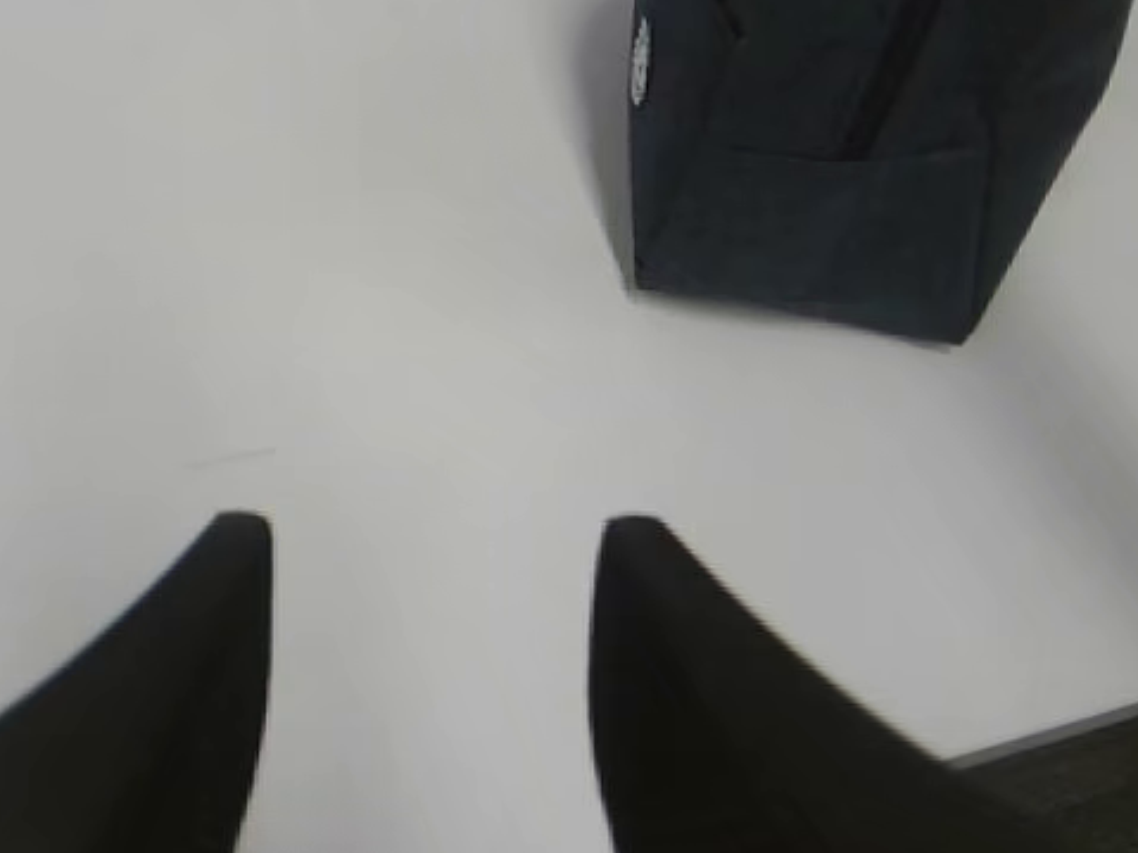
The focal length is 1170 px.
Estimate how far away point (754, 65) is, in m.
0.379
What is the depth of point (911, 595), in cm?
38.7
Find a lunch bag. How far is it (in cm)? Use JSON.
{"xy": [873, 36], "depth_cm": 36.3}
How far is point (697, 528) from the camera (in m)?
0.407
